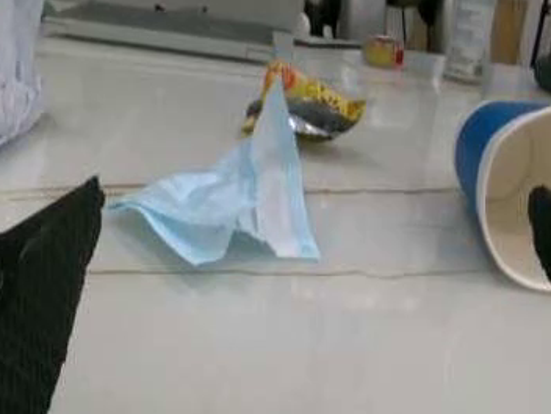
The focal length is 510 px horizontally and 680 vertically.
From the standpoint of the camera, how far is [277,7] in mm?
2530

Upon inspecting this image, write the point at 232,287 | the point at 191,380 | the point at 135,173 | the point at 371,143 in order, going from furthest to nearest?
the point at 371,143, the point at 135,173, the point at 232,287, the point at 191,380

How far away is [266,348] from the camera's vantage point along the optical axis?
22.8cm

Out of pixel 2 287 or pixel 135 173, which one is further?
pixel 135 173

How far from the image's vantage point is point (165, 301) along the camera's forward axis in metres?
0.243

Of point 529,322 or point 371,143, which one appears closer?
point 529,322

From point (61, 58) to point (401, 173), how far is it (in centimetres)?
39.1

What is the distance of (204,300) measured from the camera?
0.249 meters

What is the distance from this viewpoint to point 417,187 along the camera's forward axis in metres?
0.398

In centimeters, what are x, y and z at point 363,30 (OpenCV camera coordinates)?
(17.6, -26.4, 100.9)

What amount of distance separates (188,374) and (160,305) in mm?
41

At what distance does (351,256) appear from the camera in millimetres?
302

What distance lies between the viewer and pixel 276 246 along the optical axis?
291 millimetres

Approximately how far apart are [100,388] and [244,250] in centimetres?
11.1

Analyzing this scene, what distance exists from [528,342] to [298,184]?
148 mm

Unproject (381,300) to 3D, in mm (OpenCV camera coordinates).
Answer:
(55, 36, 270)

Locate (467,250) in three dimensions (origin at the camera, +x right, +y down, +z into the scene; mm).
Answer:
(121, 20, 325)

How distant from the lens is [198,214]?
0.265 m

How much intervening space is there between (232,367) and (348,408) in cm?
4.9

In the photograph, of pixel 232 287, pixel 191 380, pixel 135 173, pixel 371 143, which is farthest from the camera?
pixel 371 143

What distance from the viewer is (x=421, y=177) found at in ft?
1.365

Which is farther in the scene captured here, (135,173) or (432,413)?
(135,173)
